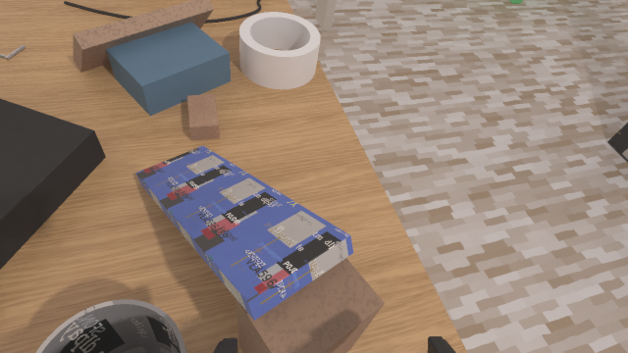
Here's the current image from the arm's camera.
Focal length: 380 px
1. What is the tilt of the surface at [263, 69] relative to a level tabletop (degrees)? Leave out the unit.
90
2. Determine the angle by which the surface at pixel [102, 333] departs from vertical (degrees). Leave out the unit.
4
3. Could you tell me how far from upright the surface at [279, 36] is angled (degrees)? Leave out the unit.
0
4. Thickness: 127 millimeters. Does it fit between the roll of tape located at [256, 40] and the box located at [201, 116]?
nope
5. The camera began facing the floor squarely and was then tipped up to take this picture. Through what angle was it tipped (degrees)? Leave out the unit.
39
